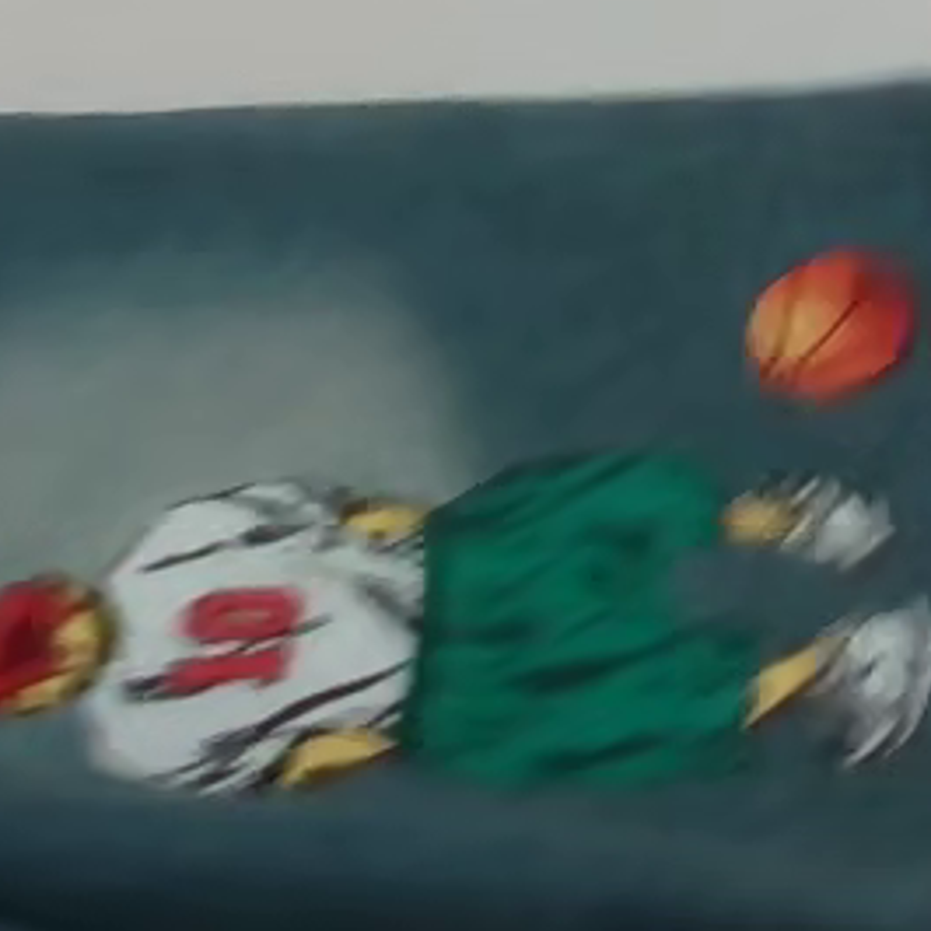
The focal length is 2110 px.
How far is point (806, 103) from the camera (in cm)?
37.7
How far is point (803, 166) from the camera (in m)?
0.370
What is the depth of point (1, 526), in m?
0.379
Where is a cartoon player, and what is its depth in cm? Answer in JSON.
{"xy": [288, 635], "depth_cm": 34.9}
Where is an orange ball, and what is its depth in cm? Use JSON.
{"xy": [834, 327], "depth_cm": 35.0}
